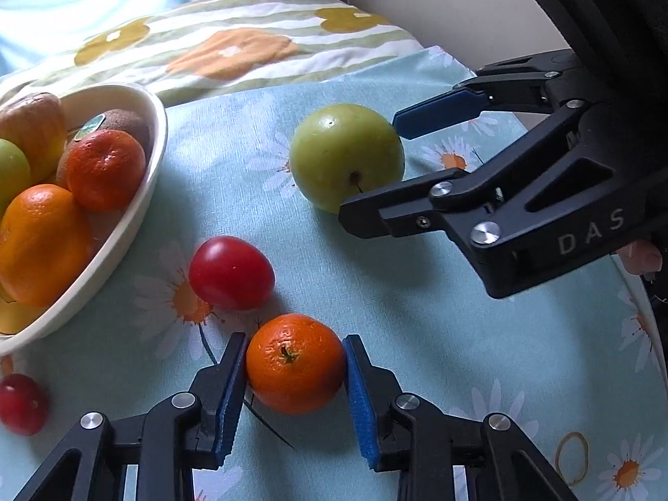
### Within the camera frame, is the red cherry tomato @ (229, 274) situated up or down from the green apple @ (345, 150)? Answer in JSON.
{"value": "down"}

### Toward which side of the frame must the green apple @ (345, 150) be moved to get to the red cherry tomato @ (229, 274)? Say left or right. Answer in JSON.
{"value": "left"}

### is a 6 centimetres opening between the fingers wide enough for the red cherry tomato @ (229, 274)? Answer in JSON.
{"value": true}

